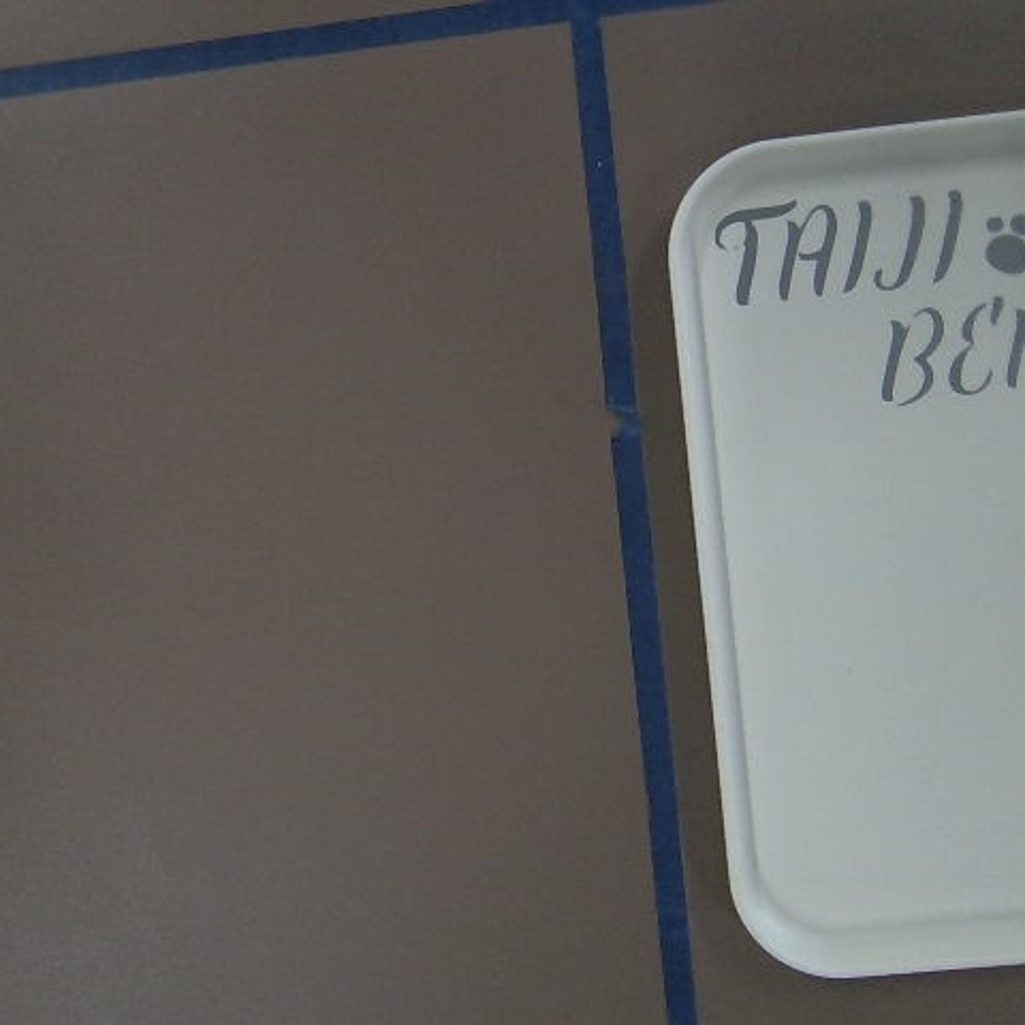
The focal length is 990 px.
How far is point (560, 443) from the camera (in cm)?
32.9
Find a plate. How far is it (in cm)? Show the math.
Pixel: (897, 293)
Edges: (894, 127), (894, 972)
Span in pixels = 972 - 127 = 845 px
Physical span ≈ 27.2 cm
Depth = focal length * physical span / span in pixels = 990 * 27.2 / 845 = 31.9 cm
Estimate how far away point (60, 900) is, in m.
0.346
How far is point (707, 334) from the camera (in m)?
0.323
